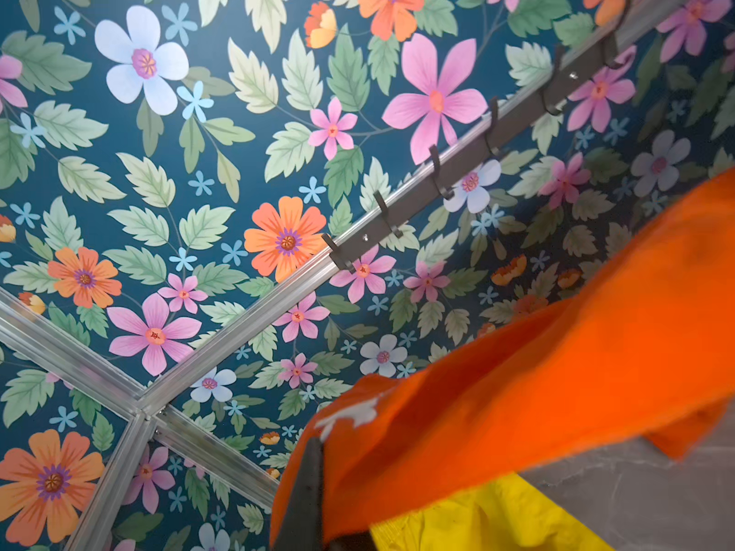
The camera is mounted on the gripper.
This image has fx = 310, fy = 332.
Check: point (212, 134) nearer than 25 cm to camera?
no

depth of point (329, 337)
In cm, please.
51.1 cm

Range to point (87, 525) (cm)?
30.6 cm

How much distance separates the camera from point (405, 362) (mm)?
574 mm

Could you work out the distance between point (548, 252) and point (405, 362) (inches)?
11.5 in

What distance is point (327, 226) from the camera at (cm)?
43.0 cm

